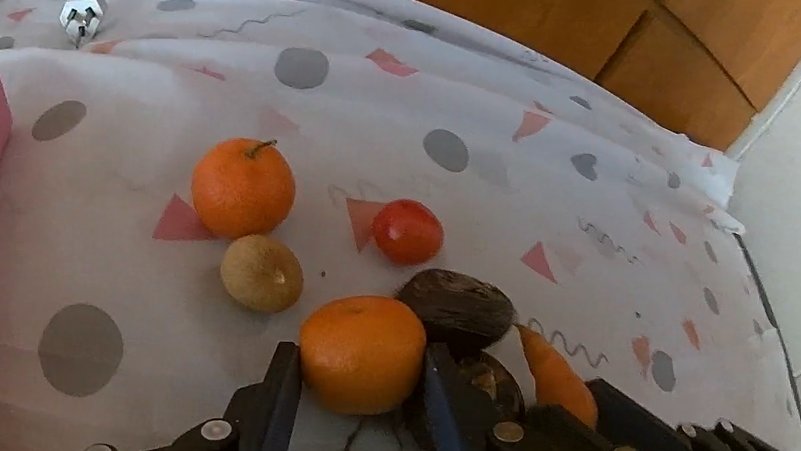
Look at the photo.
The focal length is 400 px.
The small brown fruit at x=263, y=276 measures 2.7 cm across.
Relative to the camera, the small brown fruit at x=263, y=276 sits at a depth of 12.4 cm.
